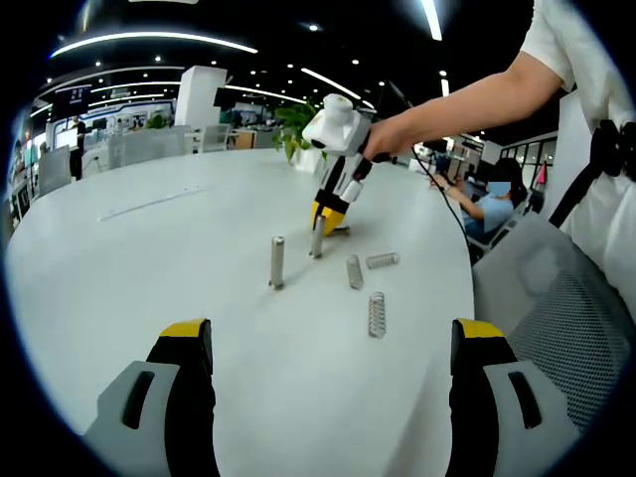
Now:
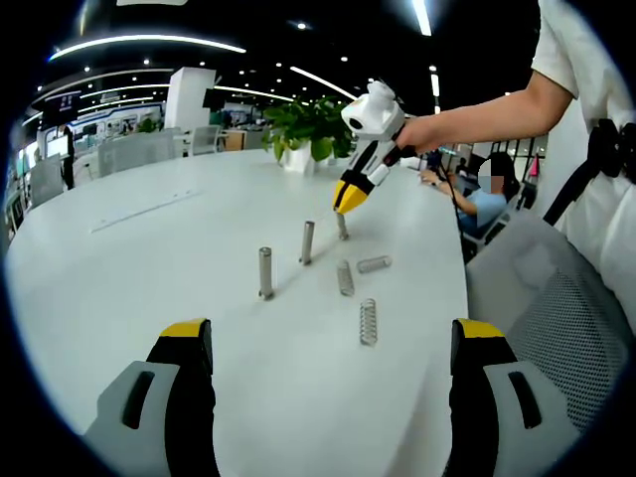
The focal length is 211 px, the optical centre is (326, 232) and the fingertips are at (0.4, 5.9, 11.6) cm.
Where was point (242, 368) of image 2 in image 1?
[247, 360]
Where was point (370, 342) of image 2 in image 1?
[377, 334]
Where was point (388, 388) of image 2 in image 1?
[394, 380]
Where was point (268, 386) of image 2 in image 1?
[274, 377]
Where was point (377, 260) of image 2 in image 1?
[385, 257]
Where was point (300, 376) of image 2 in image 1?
[307, 367]
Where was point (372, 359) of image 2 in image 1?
[378, 352]
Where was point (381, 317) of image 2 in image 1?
[389, 310]
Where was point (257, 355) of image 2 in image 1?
[265, 346]
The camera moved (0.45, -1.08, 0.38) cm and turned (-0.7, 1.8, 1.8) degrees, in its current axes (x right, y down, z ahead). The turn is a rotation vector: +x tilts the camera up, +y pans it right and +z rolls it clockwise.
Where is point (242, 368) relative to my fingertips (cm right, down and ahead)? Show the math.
In image 1: (247, 360)
Lens distortion: too large to triangulate
Estimated depth ≈ 13.4 cm
Right of the camera ≈ -6.7 cm
Down from the camera ≈ 10.9 cm
Offset = (right, down, depth) − fingertips = (-6.7, 10.9, 13.4) − (0.4, 5.9, 11.6) = (-7.1, 5.0, 1.8) cm
Between the fingers? no
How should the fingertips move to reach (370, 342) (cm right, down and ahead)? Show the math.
In image 1: (377, 334)
Lens distortion: too large to triangulate
Estimated depth ≈ 17.9 cm
Right of the camera ≈ 4.1 cm
Down from the camera ≈ 10.5 cm
Offset = (right, down, depth) − fingertips = (4.1, 10.5, 17.9) − (0.4, 5.9, 11.6) = (3.7, 4.6, 6.3) cm
Between the fingers? no
